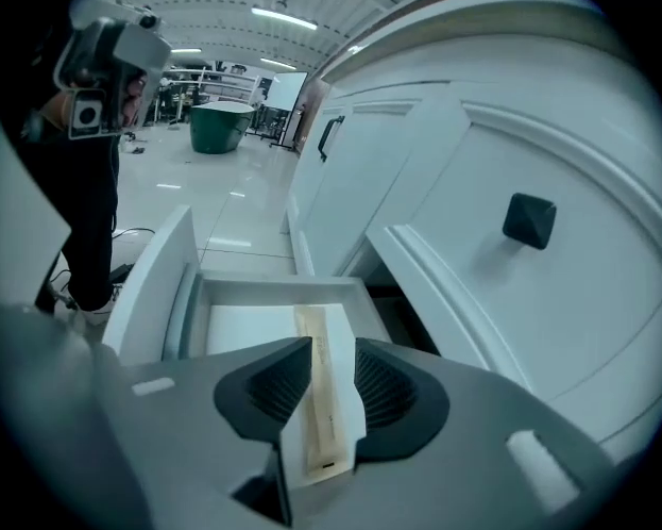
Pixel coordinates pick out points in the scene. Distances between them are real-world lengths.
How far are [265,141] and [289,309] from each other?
368.3cm

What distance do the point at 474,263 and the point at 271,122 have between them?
13.922ft

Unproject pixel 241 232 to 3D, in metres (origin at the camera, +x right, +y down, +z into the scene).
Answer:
(-0.428, -0.154, 0.703)

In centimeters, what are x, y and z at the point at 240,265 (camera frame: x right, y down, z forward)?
(-35.5, 0.3, 58.3)

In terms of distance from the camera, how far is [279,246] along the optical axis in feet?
2.412

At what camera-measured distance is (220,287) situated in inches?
6.66

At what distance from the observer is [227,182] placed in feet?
3.214

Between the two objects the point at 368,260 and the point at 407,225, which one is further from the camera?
the point at 368,260

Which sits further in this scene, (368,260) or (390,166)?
(368,260)

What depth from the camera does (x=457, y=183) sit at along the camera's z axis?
0.337 feet

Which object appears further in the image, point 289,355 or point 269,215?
point 269,215

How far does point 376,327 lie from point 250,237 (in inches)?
27.31

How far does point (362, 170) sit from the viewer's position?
0.227 m

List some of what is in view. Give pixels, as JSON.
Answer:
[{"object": "long tan packet", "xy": [317, 379]}]

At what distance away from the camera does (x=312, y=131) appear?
51.7 centimetres

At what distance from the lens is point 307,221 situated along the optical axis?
1.418ft

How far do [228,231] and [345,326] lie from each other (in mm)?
713

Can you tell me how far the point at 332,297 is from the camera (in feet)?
0.808
